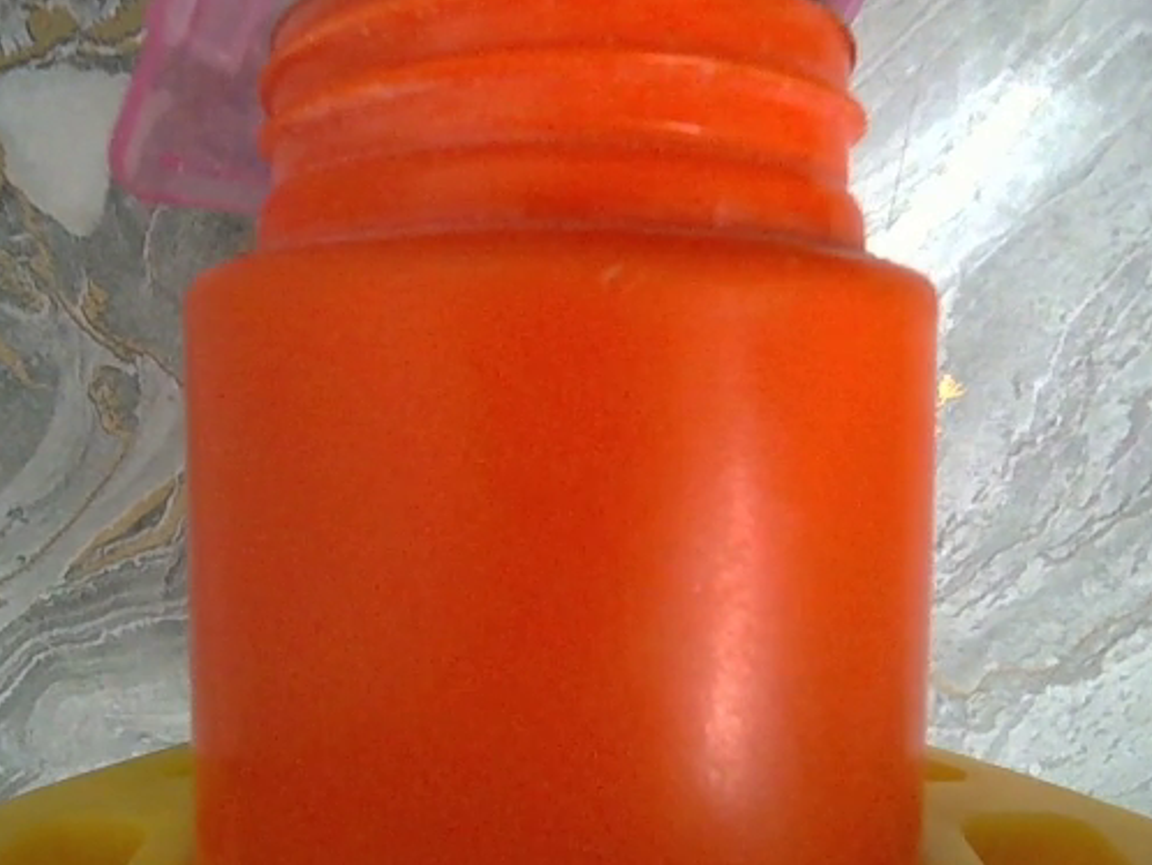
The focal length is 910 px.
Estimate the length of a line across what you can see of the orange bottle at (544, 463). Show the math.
Physical size ≈ 5.3 cm
Endpoints: (190, 463), (933, 463)
Size in the image = 933 - 190 = 743 px
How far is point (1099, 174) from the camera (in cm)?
13.1
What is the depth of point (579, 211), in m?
0.057
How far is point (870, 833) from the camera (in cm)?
6.2
